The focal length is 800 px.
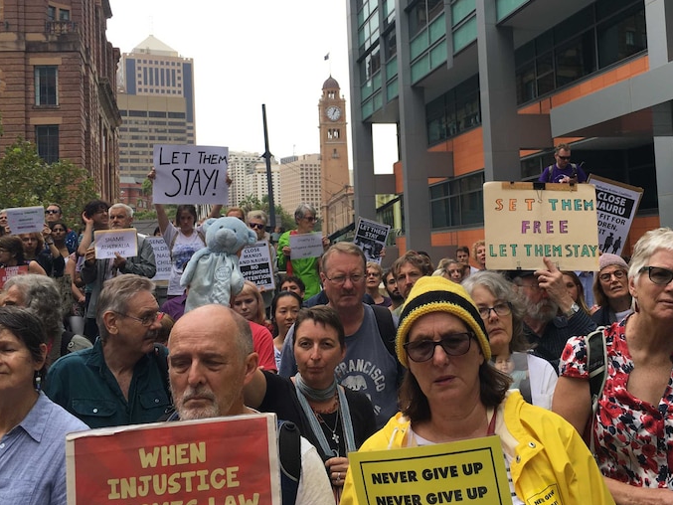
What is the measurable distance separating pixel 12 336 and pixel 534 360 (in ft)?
8.39

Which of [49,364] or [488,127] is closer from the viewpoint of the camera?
[49,364]

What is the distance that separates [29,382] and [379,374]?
202cm

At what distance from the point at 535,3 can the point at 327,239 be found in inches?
479

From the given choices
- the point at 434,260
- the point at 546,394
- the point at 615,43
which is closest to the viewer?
the point at 546,394

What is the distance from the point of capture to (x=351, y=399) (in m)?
4.02

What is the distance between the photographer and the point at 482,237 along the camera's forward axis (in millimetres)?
29584

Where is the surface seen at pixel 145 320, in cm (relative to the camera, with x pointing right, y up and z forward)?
(-99, -35, 422)

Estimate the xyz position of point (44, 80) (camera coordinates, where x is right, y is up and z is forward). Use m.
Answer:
(-21.78, 12.87, 60.55)

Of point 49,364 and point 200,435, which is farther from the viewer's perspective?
point 49,364

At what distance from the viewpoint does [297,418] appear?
364 cm

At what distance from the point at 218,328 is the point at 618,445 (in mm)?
1620

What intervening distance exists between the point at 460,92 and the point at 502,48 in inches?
302

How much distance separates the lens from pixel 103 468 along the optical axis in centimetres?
236

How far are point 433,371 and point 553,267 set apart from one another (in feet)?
10.6

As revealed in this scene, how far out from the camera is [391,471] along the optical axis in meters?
2.34

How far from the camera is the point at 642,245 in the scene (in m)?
3.36

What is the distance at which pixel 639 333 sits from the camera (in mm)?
3210

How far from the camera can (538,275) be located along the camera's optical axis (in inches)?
210

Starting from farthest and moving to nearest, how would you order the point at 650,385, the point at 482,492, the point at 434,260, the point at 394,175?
the point at 394,175
the point at 434,260
the point at 650,385
the point at 482,492

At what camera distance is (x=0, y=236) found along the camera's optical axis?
456 inches

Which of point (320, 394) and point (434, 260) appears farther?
point (434, 260)

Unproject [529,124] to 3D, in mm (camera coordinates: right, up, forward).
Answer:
(5913, 3916, 24413)
